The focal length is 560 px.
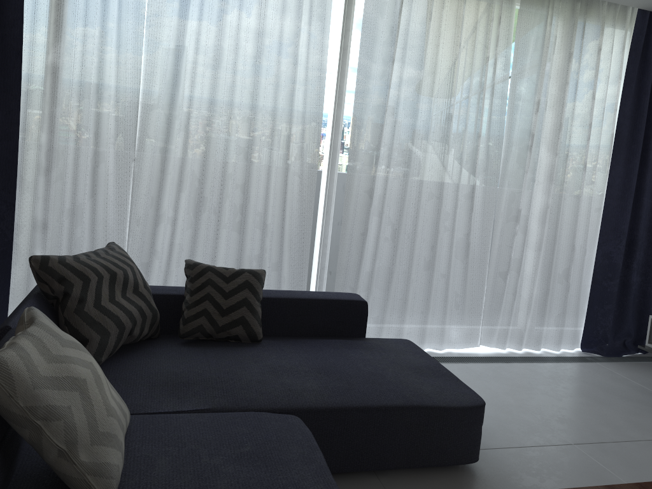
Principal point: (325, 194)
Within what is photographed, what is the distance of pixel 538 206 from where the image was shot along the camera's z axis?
403 centimetres

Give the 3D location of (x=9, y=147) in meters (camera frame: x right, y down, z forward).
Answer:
(-1.71, -0.25, 3.04)

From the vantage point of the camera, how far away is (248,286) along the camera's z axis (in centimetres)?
278

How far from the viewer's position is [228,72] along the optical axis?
3408 mm

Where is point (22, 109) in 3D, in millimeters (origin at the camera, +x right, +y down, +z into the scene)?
(-1671, -469, 3098)

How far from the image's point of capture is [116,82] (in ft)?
10.5

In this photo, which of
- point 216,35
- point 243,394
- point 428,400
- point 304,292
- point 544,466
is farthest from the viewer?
point 216,35

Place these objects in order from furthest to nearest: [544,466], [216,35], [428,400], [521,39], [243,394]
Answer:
[521,39], [216,35], [544,466], [428,400], [243,394]

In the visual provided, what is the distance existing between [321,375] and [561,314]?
247 cm

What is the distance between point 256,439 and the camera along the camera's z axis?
5.98ft

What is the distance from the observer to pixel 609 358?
413 centimetres

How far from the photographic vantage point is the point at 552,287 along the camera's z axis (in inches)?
164

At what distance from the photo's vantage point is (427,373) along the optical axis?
2.62 metres

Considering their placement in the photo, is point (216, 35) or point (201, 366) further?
point (216, 35)

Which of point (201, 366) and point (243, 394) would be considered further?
point (201, 366)

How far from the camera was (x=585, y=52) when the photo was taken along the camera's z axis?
4059mm

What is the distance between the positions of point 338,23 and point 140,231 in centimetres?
181

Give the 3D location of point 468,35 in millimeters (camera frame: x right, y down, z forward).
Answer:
(956, -1067, 3776)

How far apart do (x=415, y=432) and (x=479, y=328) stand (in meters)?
1.87

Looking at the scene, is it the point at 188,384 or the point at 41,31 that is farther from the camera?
the point at 41,31

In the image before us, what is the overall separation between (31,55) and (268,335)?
6.55 ft

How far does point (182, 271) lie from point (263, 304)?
2.51 feet

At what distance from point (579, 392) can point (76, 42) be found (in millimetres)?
3592
